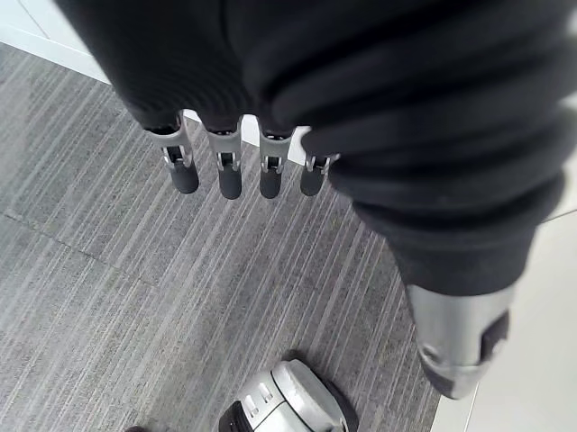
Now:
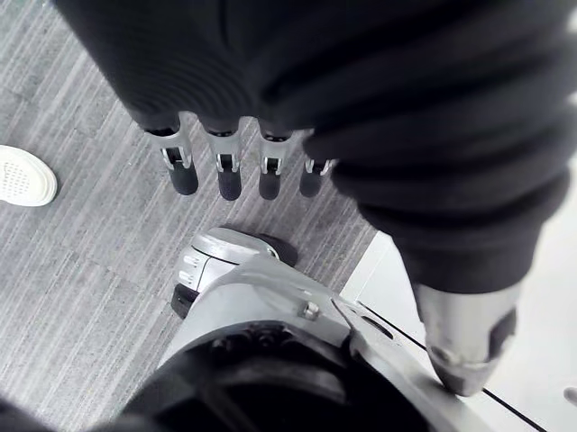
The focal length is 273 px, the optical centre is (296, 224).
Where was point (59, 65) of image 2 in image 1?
[127, 224]
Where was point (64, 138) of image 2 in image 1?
[129, 290]
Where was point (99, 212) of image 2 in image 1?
[160, 363]
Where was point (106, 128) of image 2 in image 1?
[168, 275]
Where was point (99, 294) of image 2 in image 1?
out of view
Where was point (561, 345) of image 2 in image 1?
out of view
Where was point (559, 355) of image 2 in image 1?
out of view
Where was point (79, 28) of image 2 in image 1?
on the gripper
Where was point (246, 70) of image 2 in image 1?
on the gripper
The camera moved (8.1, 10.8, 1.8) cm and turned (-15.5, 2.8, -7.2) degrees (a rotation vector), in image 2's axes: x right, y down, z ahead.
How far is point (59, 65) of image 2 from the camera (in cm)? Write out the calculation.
In image 1: (127, 224)
Lens distortion: small
Corrected for the turn = (127, 224) rotated by (15.5, -2.8, 7.2) degrees = (105, 123)
Shift in y = 123 − 65 = 58 px
Pixels from centre = 123 − 224 = -101 px
Depth = (focal length × move down − pixels from centre × move ahead) / shift = (273 × 10.8 − (-101) × 1.8) / 58 = (2948.4 − (-181.8)) / 58 = 3130.2 / 58 = 54.0 cm
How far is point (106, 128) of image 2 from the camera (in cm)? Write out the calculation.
In image 1: (168, 275)
Lens distortion: small
Corrected for the turn = (168, 275) rotated by (15.5, -2.8, 7.2) degrees = (151, 183)
Shift in y = 183 − 128 = 55 px
Pixels from centre = 183 − 224 = -41 px
Depth = (focal length × move down − pixels from centre × move ahead) / shift = (273 × 10.8 − (-41) × 1.8) / 55 = (2948.4 − (-73.8)) / 55 = 3022.2 / 55 = 54.9 cm
